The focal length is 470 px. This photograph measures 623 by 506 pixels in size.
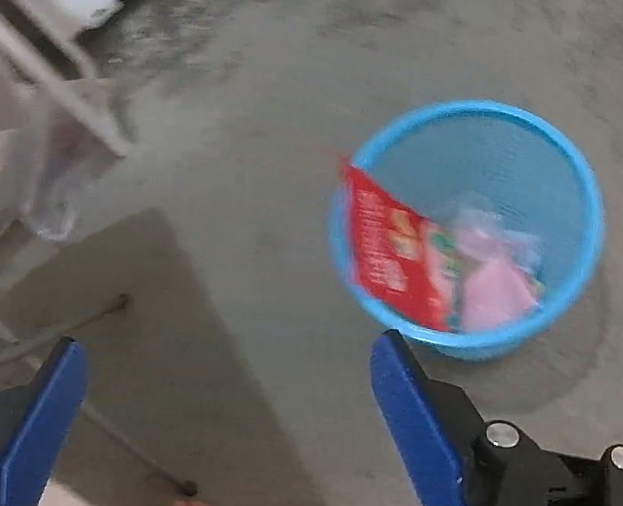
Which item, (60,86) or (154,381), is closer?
(154,381)

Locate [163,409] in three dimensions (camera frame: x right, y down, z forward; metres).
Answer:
(-0.217, 0.242, 0.664)

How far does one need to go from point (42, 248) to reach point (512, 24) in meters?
1.106

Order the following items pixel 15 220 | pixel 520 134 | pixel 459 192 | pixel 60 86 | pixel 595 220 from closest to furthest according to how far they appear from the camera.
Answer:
pixel 595 220, pixel 520 134, pixel 459 192, pixel 60 86, pixel 15 220

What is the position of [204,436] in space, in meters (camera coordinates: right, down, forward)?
(-0.143, 0.263, 0.621)

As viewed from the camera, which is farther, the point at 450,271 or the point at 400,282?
the point at 450,271

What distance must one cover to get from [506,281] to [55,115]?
119.8 centimetres

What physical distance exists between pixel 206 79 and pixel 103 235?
0.419 meters

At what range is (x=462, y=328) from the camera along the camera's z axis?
48.5 centimetres

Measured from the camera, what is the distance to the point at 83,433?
0.694m

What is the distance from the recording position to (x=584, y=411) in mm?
454

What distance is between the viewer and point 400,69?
0.784 m

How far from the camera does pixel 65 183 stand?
104.4 centimetres

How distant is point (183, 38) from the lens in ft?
3.712

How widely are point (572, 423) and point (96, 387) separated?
2.379 feet

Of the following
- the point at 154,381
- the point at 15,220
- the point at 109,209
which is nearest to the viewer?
the point at 154,381

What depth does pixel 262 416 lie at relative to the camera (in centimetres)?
60.5

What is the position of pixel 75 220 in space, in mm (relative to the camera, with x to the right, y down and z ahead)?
(-528, -70, 962)

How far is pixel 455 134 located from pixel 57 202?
0.939 m

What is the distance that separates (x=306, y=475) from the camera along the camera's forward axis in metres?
0.546

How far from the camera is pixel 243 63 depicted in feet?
3.185

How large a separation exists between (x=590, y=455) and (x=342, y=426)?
309 mm

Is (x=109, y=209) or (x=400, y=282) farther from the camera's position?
(x=109, y=209)
